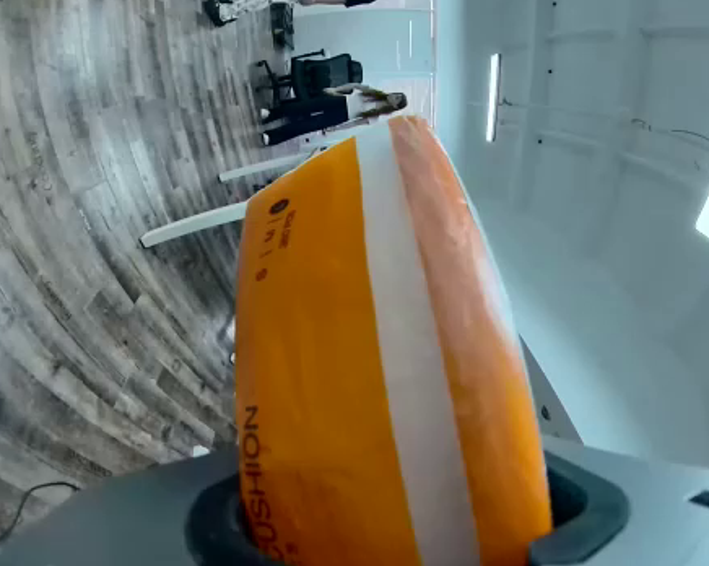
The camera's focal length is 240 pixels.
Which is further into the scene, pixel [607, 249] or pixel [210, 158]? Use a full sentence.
For pixel [607, 249] versus pixel [210, 158], the deeper object is pixel [607, 249].
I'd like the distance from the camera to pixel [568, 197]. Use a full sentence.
The camera sees pixel [568, 197] at a depth of 2.47 metres.
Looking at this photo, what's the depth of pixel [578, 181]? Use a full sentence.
Pixel [578, 181] is at a depth of 2.25 metres.
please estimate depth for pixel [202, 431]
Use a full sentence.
Pixel [202, 431] is at a depth of 1.06 metres.
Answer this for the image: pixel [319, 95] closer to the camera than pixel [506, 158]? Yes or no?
yes
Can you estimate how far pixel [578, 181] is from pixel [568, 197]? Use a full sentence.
Going straight from pixel [568, 197] to pixel [578, 181] covers 0.27 metres.
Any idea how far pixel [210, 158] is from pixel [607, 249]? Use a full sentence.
Pixel [607, 249] lies at a distance from pixel [210, 158] of about 3.95 metres.
